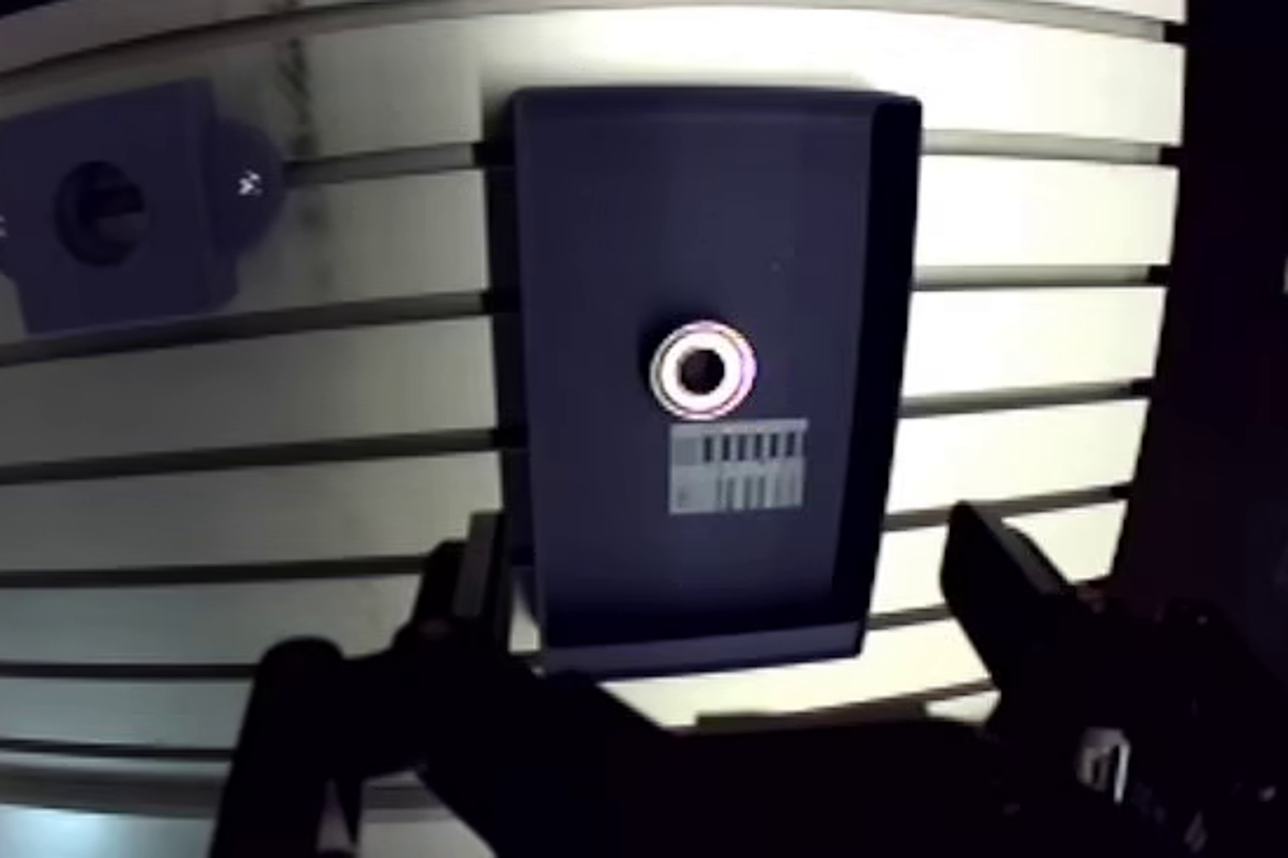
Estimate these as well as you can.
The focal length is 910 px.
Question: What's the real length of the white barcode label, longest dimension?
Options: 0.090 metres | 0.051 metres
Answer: 0.051 metres

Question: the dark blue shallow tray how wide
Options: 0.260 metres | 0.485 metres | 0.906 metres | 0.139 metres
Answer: 0.139 metres

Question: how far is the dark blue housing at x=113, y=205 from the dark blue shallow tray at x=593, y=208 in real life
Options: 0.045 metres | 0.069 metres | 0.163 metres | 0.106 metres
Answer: 0.163 metres

